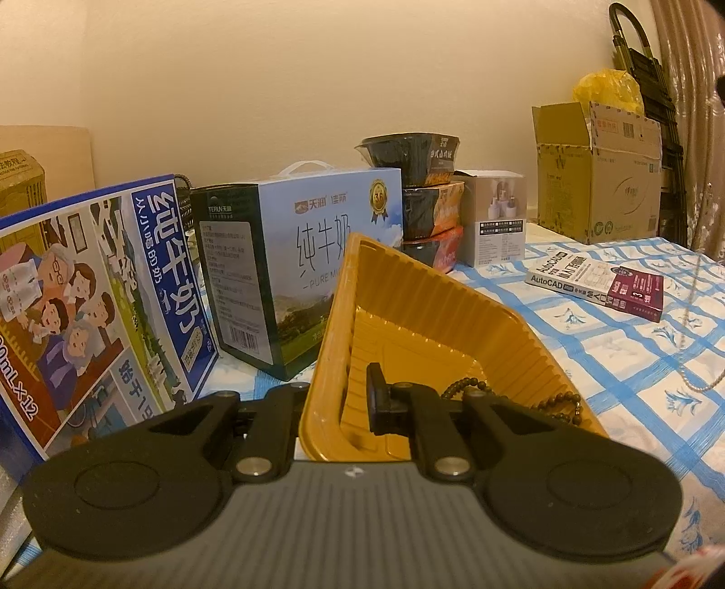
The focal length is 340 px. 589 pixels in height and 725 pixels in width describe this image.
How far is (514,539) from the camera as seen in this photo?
37 millimetres

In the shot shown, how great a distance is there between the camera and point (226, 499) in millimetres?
48

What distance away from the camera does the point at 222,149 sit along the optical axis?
1.030m

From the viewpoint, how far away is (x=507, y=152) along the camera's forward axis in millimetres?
1144

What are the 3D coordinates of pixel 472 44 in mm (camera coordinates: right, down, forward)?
(454, -913, 972)

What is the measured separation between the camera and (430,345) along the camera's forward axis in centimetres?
32.9

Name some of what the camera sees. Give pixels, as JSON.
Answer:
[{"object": "dark bead bracelet", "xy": [471, 387]}]

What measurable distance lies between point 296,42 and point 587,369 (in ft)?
3.942

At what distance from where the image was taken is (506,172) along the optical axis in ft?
2.052

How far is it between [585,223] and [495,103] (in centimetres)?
62.2

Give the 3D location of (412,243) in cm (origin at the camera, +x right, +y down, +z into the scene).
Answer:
(9.5, -6.8, 52.7)

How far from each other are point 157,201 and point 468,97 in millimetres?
1170

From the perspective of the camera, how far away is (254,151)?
1048 mm

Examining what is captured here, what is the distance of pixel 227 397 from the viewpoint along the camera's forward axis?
3.49 inches

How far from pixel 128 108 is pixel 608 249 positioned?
157.8 centimetres

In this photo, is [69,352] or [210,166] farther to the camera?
[210,166]

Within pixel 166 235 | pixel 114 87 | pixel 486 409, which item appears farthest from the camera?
pixel 114 87
